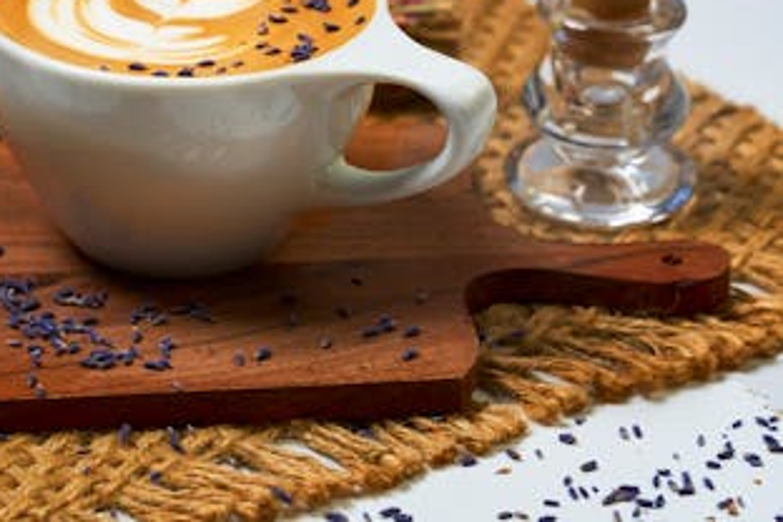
How far does the glass candle holder at column 603, row 119 lie from the point of view of this shot in centimetres? Roughly 81.4 cm
How far does the white ceramic cup at column 209, row 136 lie from the point of view of this shot in centimetres? Roughly 73.6 cm
How far does the board handle at column 608, row 277 lie from the point of view of this shot in centimetres? Roughly 76.4 cm
How far does the wooden serving board at column 232, row 327 lie from the point of view of this shot in centimetres? Roughly 75.5 cm
How far does the coffee at column 181, row 1 lie from the point of view of this shot in centimetres? Roughly 78.6 cm
How far does the surface at column 437, row 214 lie from the point of view of this shot in centimetres? Roughly 79.8 cm
What's the range from the camera to the surface at column 114, row 161 in centimetres? Roughly 74.5 cm
In this picture, how far from the camera is the surface at column 209, row 111 in centimetres? Roughly 73.2 cm
